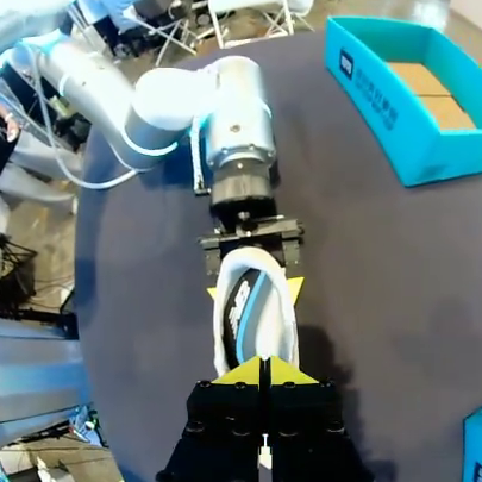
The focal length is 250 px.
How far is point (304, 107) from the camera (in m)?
0.416
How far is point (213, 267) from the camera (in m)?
0.315
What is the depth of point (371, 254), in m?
0.341
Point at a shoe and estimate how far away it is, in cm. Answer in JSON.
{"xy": [254, 308], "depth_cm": 24.9}
